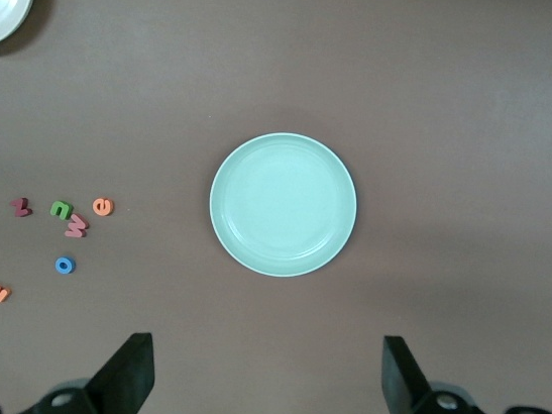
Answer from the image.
the point at (94, 323) range from camera ... 620 mm.
the green plate seen at (285, 204) camera range ... 549 mm.
the point at (23, 206) depth (from camera) ... 580 mm.
the point at (495, 350) ↔ the green plate seen at (285, 204) distance ... 393 mm.
range to the point at (168, 181) ... 562 mm.
